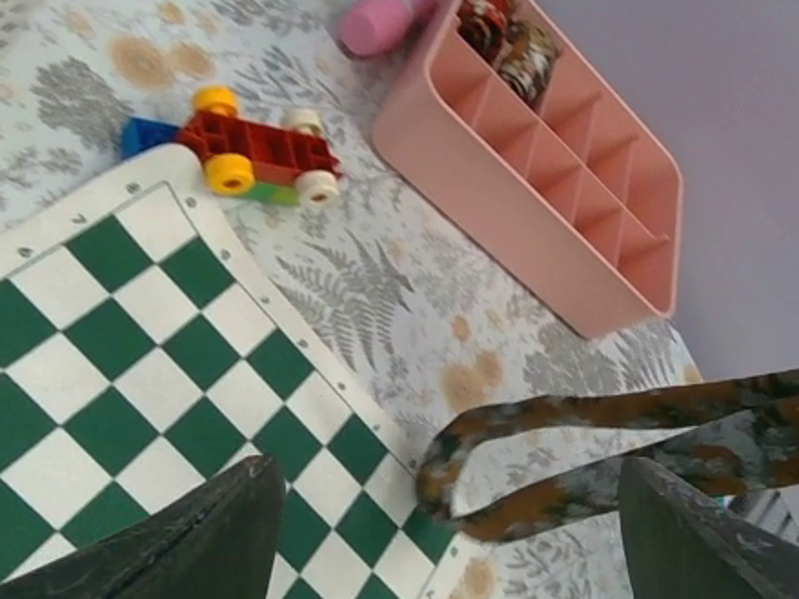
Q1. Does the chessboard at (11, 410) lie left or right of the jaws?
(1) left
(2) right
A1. (1)

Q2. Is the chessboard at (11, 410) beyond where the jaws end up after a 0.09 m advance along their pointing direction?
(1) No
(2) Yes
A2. (2)

